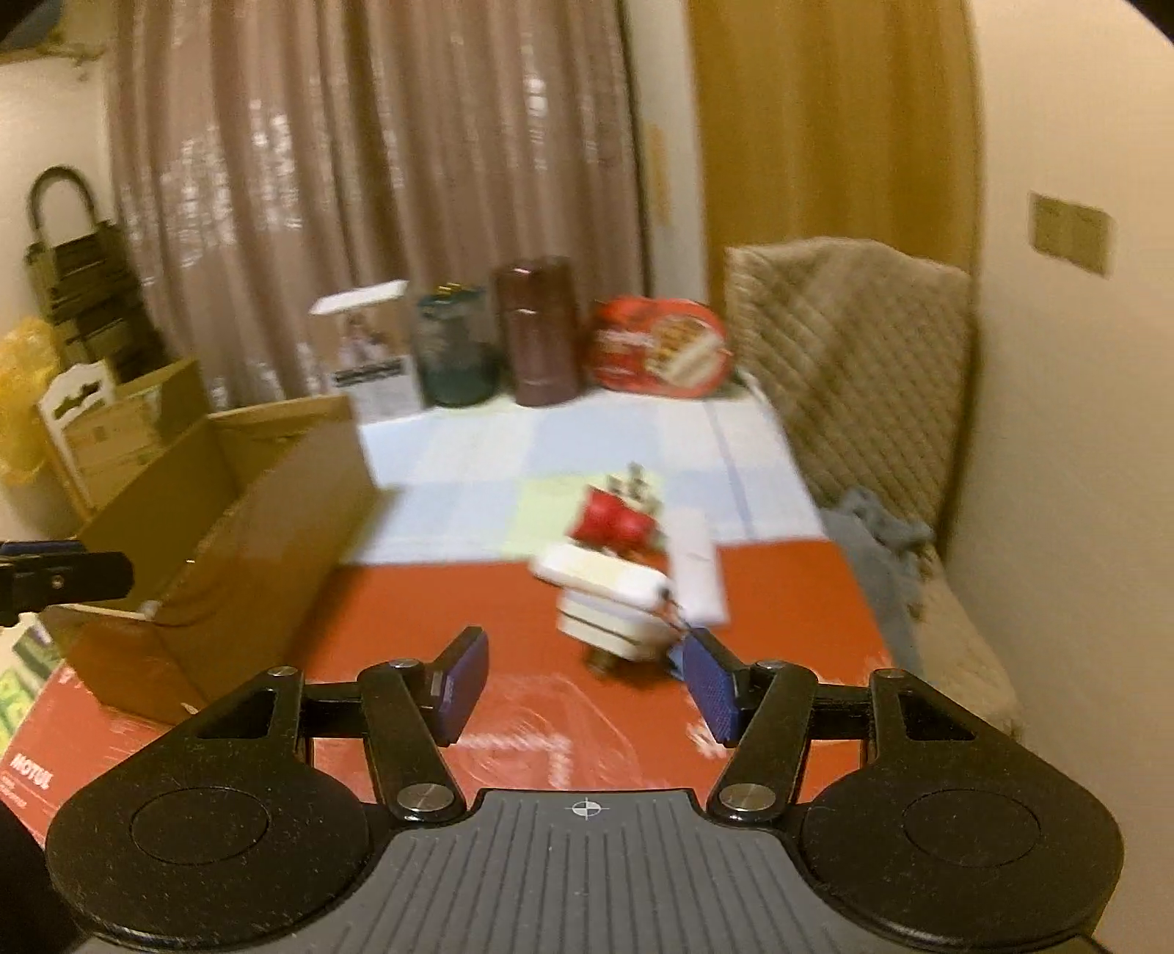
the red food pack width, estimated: 13.1 centimetres
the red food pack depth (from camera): 71.5 centimetres
